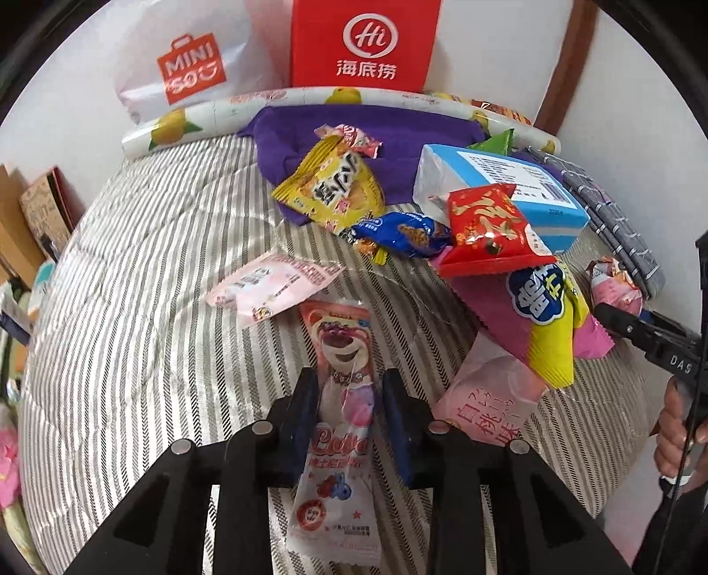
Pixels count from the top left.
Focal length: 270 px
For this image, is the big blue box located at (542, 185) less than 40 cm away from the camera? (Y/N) Y
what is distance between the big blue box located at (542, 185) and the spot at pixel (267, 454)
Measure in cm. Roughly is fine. 26 cm
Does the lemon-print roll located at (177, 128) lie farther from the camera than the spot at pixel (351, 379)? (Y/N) Y
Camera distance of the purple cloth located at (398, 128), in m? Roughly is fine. 0.33 m
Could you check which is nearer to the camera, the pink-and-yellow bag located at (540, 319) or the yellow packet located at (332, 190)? the pink-and-yellow bag
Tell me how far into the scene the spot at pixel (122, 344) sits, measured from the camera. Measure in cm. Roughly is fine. 12 cm
